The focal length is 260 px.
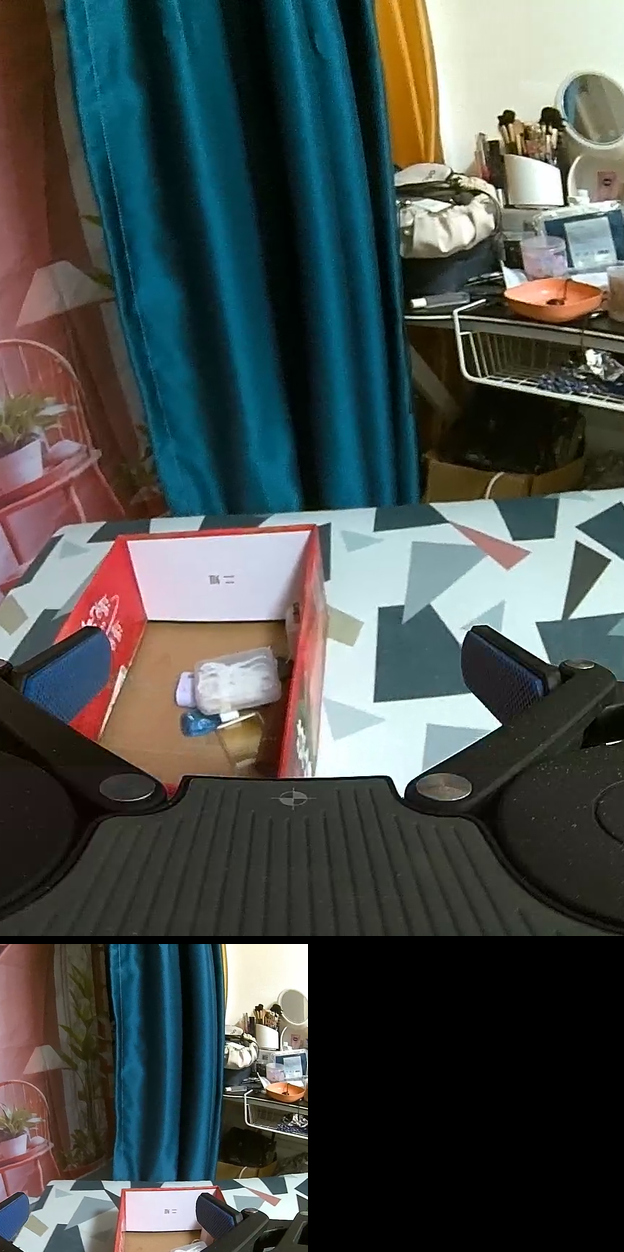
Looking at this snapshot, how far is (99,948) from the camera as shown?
4.032ft

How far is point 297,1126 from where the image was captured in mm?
851

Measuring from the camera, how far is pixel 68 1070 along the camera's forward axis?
1149mm

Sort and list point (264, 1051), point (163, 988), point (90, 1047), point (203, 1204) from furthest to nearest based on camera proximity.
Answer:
point (90, 1047), point (264, 1051), point (163, 988), point (203, 1204)

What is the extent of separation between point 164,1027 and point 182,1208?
1.423 ft

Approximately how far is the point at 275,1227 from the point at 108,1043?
1.376 metres

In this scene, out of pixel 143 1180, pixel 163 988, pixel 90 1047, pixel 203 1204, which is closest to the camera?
pixel 203 1204

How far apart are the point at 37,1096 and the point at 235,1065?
80.5cm

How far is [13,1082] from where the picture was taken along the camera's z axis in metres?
0.897

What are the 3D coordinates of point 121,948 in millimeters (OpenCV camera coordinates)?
(-71, -404, 605)

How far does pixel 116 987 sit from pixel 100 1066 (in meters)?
0.735

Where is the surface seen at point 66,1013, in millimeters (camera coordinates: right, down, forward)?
(-388, -404, 1100)

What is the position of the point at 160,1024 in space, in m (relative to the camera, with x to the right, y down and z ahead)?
(0.021, -0.190, 0.643)

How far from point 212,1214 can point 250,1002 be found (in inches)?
50.72

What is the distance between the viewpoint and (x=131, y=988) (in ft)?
2.089

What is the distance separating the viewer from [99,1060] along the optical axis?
1.331 m

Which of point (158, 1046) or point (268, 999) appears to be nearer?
point (158, 1046)

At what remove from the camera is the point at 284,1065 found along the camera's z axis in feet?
3.302

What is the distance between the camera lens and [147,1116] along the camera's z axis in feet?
2.377

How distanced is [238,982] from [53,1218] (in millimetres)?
1306

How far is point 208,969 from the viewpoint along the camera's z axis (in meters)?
0.600

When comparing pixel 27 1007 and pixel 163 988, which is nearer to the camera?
pixel 163 988

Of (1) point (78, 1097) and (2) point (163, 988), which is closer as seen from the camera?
(2) point (163, 988)
